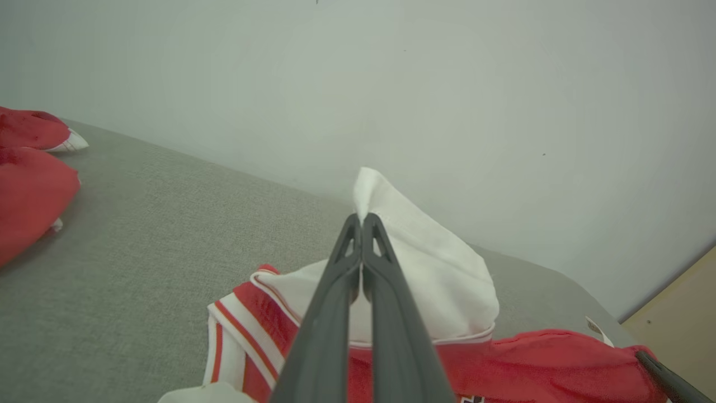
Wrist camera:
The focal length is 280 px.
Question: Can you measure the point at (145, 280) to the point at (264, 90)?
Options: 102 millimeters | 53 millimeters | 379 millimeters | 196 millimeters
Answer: 379 millimeters

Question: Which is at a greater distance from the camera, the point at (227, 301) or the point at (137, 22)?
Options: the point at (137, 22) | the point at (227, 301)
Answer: the point at (137, 22)

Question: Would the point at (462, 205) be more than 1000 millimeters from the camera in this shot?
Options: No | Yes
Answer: No

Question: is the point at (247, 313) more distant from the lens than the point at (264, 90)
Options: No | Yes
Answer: No

